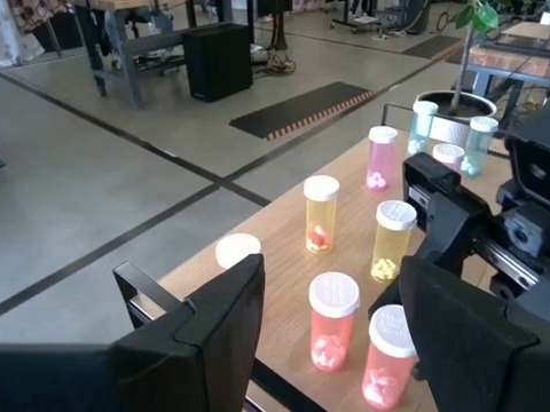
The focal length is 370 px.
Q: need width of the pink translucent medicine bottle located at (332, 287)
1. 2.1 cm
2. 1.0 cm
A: 1. 2.1 cm
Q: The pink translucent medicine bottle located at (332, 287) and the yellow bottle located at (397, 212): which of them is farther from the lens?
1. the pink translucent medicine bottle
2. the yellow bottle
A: 2. the yellow bottle
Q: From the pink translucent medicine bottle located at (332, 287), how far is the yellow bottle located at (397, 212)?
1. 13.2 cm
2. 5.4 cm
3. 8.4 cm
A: 3. 8.4 cm
